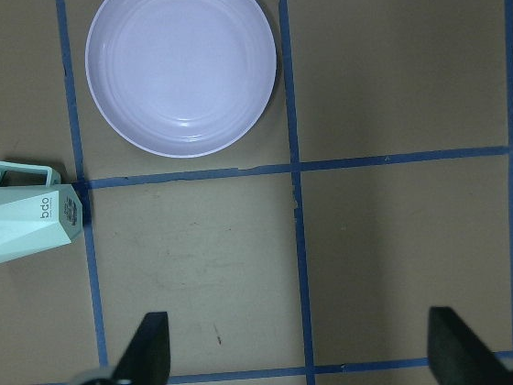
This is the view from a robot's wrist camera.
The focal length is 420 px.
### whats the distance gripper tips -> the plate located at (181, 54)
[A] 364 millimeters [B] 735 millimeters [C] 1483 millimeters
A

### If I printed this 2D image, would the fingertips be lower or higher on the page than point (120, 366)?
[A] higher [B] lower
A

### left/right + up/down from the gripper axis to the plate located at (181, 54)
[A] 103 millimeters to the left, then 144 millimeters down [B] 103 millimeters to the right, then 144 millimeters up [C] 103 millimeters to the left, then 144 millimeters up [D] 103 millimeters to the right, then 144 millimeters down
C

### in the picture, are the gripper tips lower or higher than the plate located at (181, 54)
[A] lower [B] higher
A

